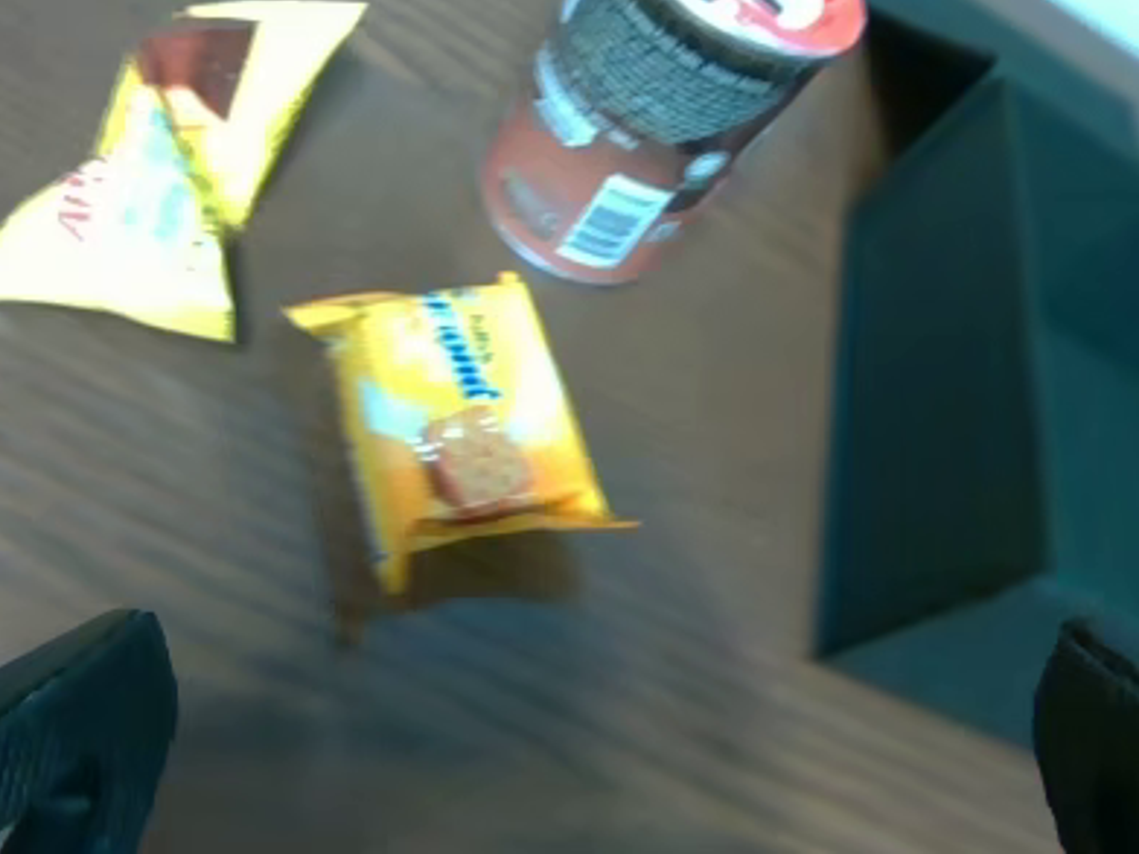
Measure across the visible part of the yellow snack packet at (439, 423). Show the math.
Physical size ≈ 5.1 cm
Endpoints: (353, 454), (557, 382)
Apparent size = √((557 − 353)² + (454 − 382)²) = 216 px
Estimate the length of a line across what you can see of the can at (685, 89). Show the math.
Physical size ≈ 5.7 cm
Endpoints: (555, 27), (762, 127)
Apparent size = √((762 − 555)² + (127 − 27)²) = 230 px
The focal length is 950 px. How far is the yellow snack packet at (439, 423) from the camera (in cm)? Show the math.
Distance from the camera = focal length × physical size / apparent size = 950 × 5.1 / 216 = 22.4 cm
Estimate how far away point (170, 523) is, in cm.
19.8
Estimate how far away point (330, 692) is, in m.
0.195
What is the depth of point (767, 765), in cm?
23.1
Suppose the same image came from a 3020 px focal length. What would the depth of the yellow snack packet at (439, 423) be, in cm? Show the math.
Distance from the camera = focal length × physical size / apparent size = 3020 × 5.1 / 216 = 71.3 cm
